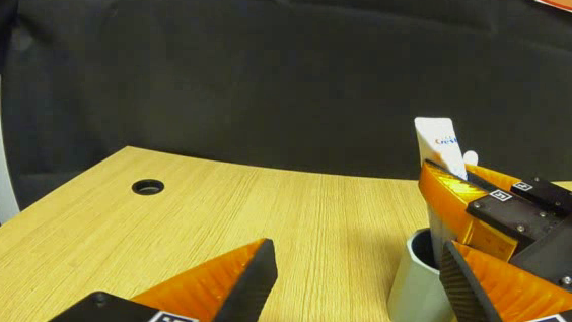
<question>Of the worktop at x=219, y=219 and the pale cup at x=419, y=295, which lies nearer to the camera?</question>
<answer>the pale cup</answer>
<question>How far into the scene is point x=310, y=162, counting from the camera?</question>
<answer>589 mm</answer>
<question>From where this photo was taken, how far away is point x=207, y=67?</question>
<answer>525 mm</answer>
